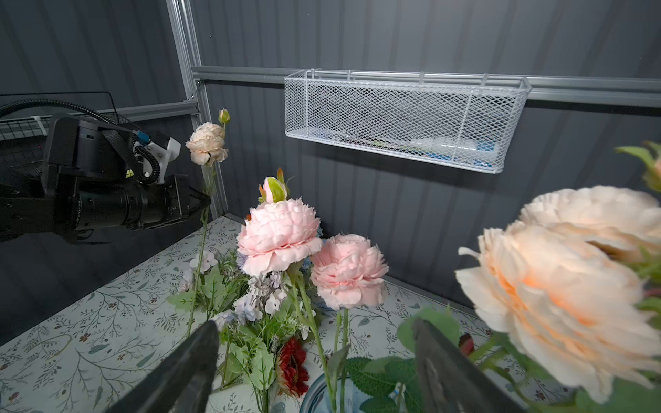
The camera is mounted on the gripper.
Query: Should the hand be moved left or right to match up with the peach spray located at (555, 304)?
Result: right
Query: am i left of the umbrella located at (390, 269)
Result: not in frame
